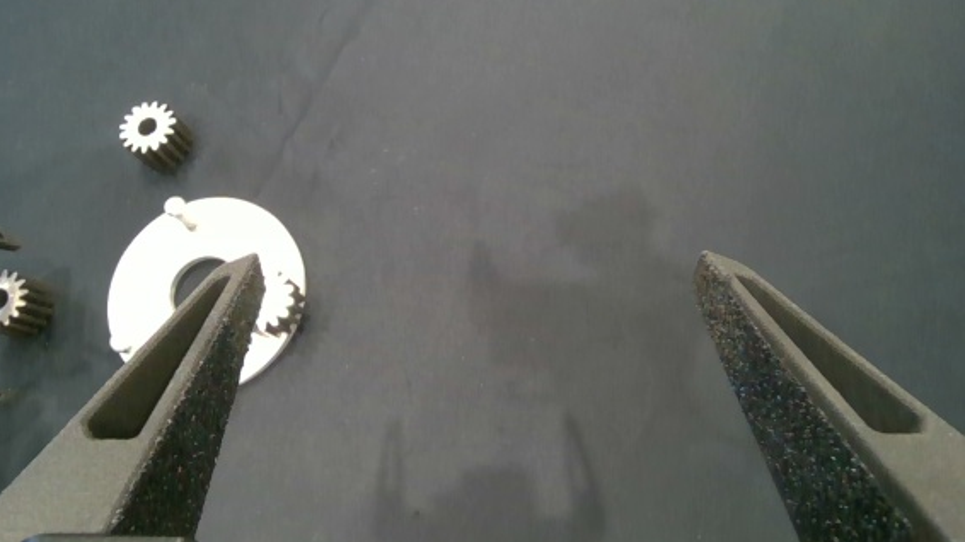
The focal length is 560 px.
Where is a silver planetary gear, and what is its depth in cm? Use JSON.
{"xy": [285, 297], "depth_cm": 36.8}
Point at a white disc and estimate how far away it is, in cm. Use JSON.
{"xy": [220, 227], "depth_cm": 39.1}
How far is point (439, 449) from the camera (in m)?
0.341
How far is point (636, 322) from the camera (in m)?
0.350
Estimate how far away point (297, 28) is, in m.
0.443
